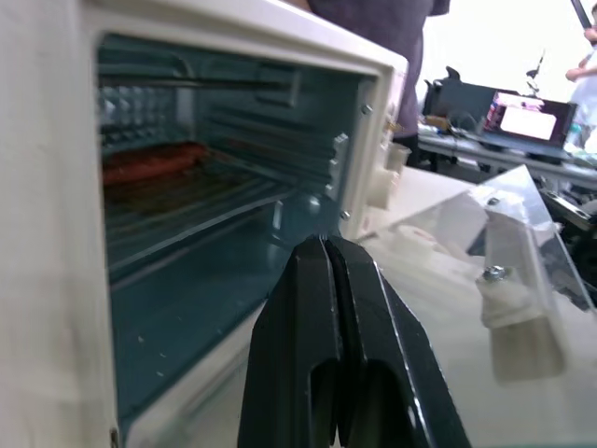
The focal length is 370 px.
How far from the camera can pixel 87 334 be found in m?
0.128

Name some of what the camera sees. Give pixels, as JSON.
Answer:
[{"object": "monitor", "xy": [527, 119]}]

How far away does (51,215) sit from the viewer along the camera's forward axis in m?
0.110

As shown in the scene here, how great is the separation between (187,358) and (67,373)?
0.118 m

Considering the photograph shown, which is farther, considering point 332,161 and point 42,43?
point 332,161

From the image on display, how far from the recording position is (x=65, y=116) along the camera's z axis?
0.349 ft

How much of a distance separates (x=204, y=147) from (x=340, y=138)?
0.183 m

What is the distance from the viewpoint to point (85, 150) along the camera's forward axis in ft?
0.373

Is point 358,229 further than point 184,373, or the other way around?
point 358,229

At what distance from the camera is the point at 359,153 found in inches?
14.33

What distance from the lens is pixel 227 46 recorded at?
0.164 m

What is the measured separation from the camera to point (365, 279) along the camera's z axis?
74 millimetres

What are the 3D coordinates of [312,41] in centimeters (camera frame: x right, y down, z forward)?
(0.8, -10.7, 21.3)

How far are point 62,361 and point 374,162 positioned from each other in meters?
0.313

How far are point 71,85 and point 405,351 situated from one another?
112mm

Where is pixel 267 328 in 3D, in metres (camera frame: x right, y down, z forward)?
(-0.005, 0.018, 0.064)

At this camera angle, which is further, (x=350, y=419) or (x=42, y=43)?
(x=42, y=43)

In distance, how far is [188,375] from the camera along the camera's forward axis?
22.6 centimetres
